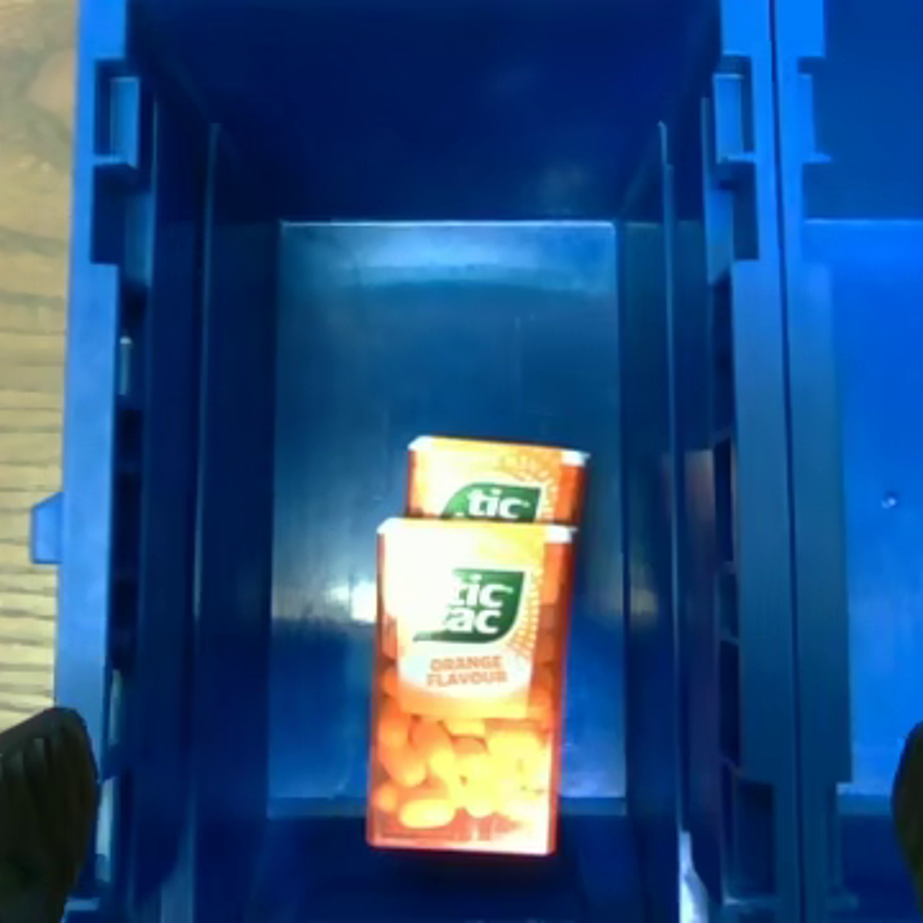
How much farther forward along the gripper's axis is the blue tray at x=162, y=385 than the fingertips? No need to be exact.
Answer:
Around 5 centimeters to go.
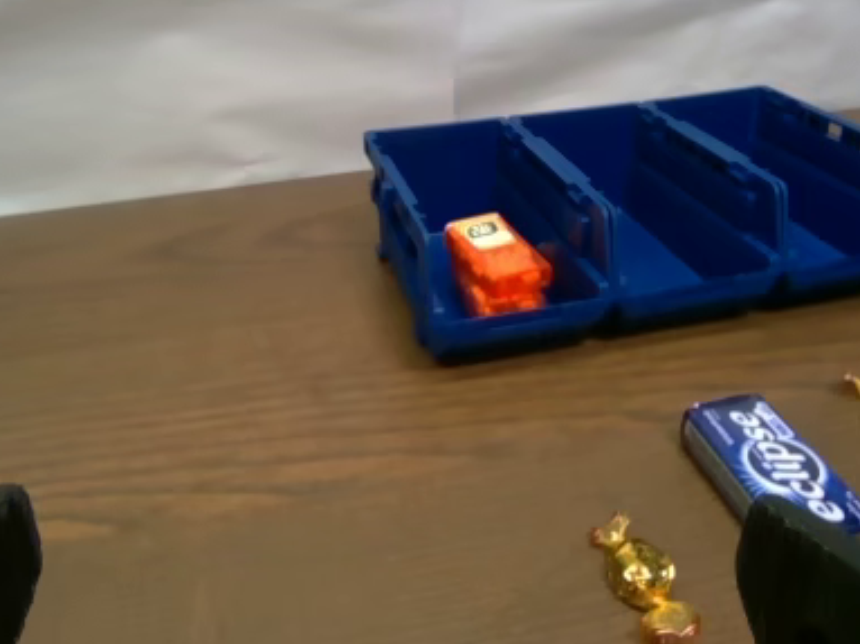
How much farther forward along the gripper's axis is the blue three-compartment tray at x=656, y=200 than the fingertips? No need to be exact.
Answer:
Around 40 centimeters to go.
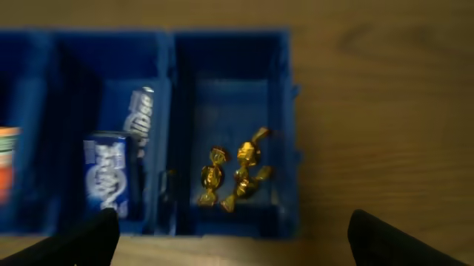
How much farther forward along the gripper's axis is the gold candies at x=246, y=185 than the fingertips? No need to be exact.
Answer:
Around 12 centimeters to go.
